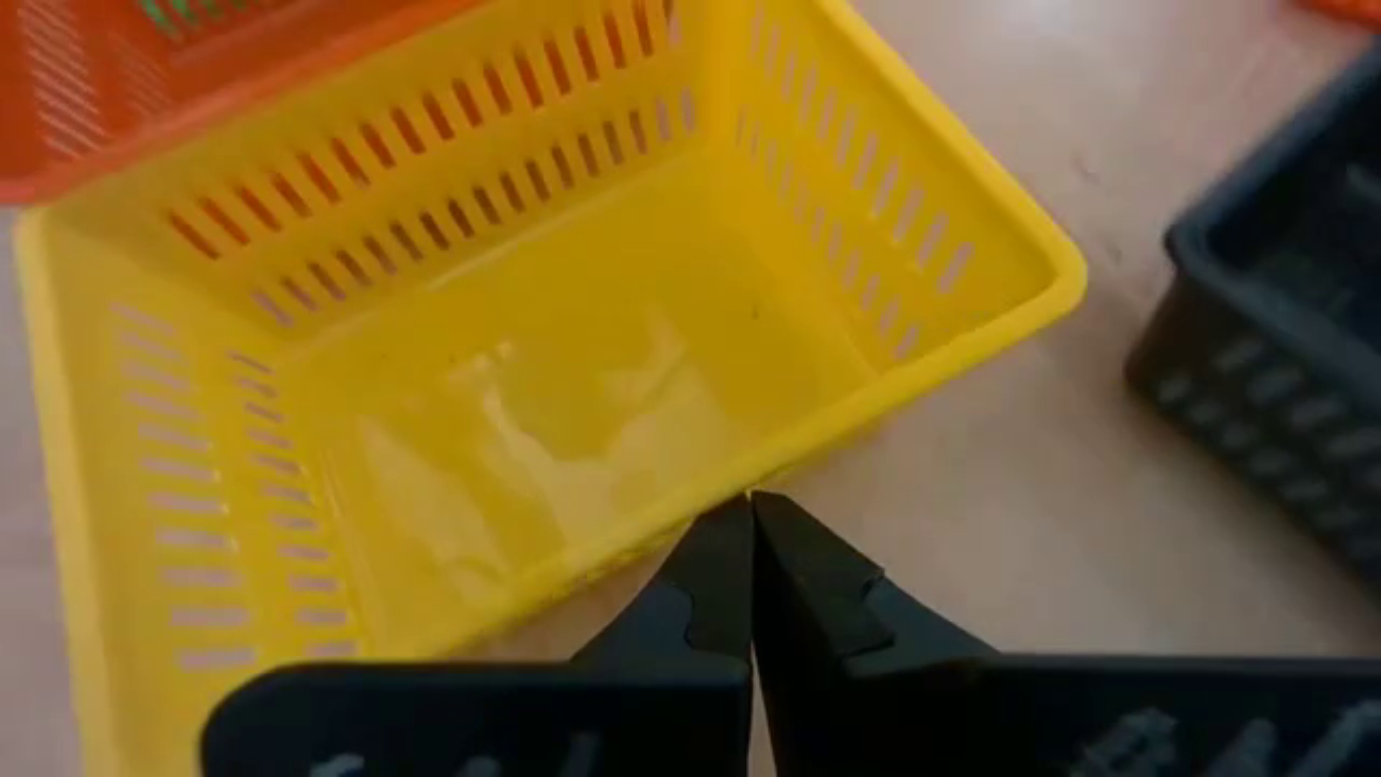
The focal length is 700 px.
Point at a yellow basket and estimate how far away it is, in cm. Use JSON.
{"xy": [540, 411], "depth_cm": 16.4}
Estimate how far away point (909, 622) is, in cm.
6.5
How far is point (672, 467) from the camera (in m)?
0.157
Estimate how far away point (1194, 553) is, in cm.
14.5
